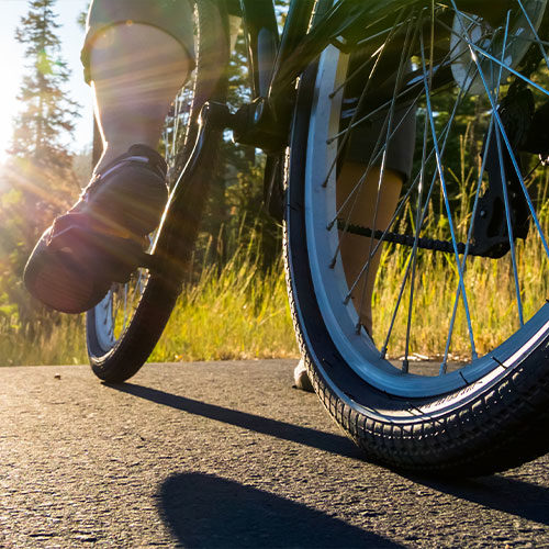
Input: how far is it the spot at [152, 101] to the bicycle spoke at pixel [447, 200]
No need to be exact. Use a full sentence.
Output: The distance from the spot at [152, 101] to the bicycle spoke at pixel [447, 200] is 35 cm.
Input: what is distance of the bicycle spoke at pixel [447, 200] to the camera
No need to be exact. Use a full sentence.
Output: The depth of the bicycle spoke at pixel [447, 200] is 59 cm.
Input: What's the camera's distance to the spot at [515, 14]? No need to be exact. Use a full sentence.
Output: From the viewpoint of this photo, the spot at [515, 14] is 60 cm away.
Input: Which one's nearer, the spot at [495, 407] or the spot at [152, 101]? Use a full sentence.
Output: From the camera's viewpoint, the closer of the spot at [495, 407] and the spot at [152, 101] is the spot at [495, 407].
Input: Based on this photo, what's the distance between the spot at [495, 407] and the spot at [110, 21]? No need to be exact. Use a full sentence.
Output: Measured point to point, the spot at [495, 407] and the spot at [110, 21] are 53 cm apart.
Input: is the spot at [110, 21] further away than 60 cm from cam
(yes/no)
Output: Yes
